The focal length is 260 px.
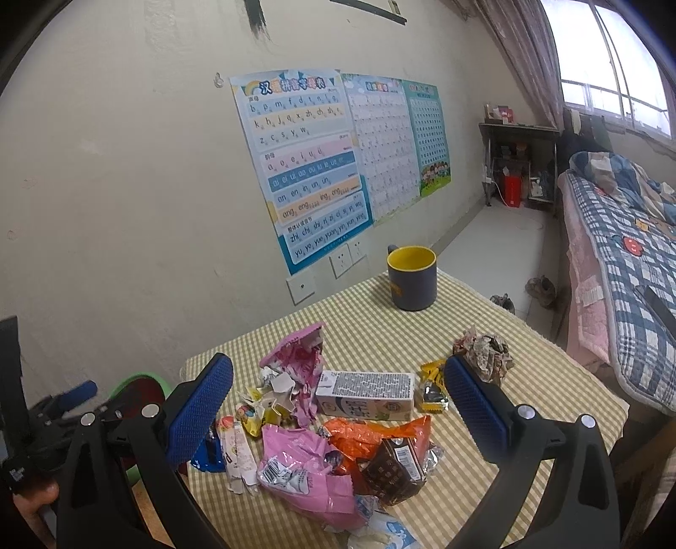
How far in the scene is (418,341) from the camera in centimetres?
37.6

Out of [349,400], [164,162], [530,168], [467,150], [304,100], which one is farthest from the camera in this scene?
[530,168]

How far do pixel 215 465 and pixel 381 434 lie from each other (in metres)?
0.217

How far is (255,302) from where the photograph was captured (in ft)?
2.282

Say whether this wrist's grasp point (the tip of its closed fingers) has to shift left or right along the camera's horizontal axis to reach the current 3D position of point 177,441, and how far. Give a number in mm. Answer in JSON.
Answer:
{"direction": "left", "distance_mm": 50}

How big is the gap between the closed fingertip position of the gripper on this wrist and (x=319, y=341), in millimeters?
143

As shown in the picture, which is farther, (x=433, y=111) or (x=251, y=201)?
(x=433, y=111)

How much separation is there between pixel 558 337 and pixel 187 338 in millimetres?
1261

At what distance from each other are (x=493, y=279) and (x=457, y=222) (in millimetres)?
568

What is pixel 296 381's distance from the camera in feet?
0.902

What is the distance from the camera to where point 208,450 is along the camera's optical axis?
253 millimetres

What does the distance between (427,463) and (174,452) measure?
0.260 metres

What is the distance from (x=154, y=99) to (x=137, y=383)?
602 millimetres

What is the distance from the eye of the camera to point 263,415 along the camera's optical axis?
0.810 ft

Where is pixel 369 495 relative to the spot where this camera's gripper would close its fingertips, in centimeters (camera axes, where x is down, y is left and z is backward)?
(14.1, -2.5, -3.5)

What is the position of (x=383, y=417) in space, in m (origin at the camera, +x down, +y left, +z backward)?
(0.156, -0.053, -0.275)

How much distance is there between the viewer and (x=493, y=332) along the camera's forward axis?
1.142 ft

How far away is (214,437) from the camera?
0.262 meters

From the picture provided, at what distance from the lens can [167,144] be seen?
41.2 cm

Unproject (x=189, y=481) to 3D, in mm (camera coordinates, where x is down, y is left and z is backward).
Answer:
(256, 194, -223)

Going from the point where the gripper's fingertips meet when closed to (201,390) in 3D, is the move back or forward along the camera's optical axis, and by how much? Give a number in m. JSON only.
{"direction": "back", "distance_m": 0.050}

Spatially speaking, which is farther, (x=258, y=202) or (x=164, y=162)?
(x=258, y=202)

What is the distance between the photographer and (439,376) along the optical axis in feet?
0.947

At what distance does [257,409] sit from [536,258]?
157.6 centimetres

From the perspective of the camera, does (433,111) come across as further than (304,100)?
Yes

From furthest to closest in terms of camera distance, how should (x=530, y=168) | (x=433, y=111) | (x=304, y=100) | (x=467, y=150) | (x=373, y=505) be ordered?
(x=530, y=168) > (x=467, y=150) > (x=433, y=111) > (x=304, y=100) > (x=373, y=505)

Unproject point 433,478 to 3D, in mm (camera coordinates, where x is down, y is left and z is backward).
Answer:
(205, -100, -204)
